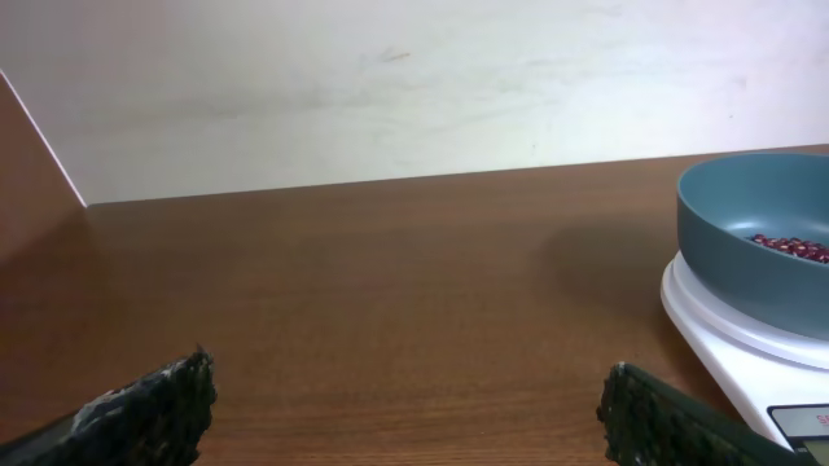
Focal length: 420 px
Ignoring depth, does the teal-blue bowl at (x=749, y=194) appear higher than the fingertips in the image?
Yes.
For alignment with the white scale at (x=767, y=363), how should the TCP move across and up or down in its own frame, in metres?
0.219 m to the right / 0.113 m down.
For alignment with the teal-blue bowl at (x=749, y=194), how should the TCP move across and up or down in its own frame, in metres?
0.271 m to the right / 0.048 m down.
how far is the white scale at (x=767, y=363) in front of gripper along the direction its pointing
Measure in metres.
0.126 m.
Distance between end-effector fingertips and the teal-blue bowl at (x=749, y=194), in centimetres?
37.0 cm.
